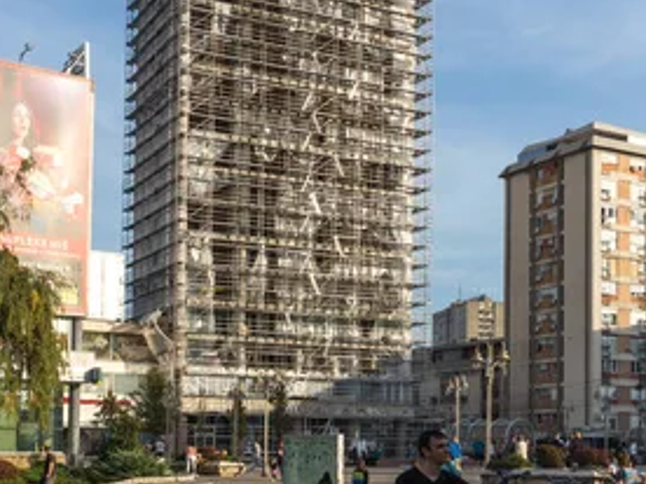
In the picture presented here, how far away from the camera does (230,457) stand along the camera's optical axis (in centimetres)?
7129

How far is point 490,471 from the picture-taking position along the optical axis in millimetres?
39841

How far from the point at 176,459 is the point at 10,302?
31.9 m

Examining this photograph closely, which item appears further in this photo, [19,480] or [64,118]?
[64,118]

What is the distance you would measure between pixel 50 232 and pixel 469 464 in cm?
2455

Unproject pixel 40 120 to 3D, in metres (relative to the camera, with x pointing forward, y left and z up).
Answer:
(60.70, 13.56, 5.84)

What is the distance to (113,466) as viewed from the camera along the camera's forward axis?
41631mm

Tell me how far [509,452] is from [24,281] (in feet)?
62.6

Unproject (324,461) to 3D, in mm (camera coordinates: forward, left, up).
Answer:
(33444, -8, -5662)

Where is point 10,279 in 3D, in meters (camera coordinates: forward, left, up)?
(39.60, 9.77, -1.18)

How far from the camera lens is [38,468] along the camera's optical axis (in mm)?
47267

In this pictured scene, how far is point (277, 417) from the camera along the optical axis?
257 ft

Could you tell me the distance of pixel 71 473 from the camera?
144ft

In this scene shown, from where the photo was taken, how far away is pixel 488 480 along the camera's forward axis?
34.8 m

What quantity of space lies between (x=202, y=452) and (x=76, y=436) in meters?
11.0

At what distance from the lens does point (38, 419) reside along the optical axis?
4064cm

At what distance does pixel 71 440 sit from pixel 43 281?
19.9 metres

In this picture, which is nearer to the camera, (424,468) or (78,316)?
(424,468)

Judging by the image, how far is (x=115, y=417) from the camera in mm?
52323

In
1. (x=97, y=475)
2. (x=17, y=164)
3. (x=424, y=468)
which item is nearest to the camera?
(x=424, y=468)

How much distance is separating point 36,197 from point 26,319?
2081 cm

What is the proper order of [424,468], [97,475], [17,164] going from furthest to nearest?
[17,164]
[97,475]
[424,468]
